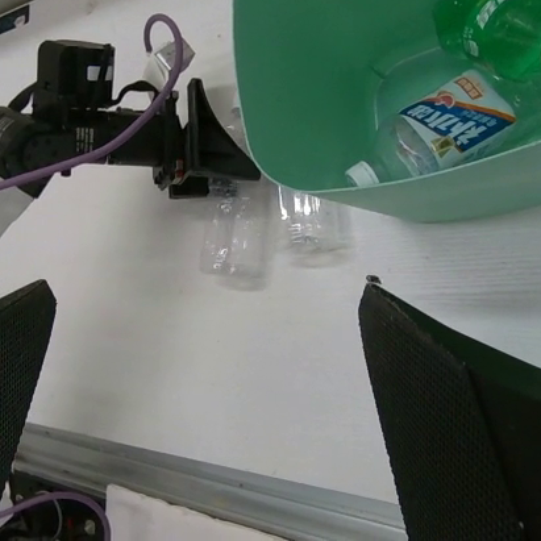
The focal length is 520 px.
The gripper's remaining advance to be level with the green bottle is 243 millimeters.
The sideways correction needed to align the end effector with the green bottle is 206 millimeters right.
